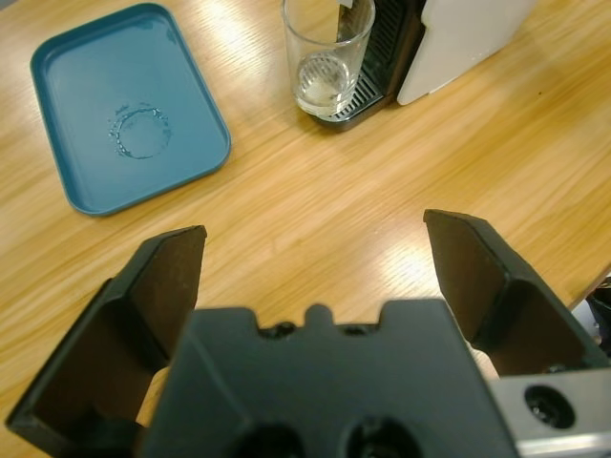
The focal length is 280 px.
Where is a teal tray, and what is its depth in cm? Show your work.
Position in the image: (129, 105)
Opposite edges: (49, 139), (200, 76)
Apparent span = √((200 − 49)² + (139 − 76)²) = 164 px
Actual span ≈ 17.0 cm
Distance = focal length × actual span ÷ apparent span = 280 × 17.0 ÷ 164 = 29.0 cm
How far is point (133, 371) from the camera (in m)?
0.078
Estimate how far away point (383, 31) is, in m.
0.243
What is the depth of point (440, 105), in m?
0.326
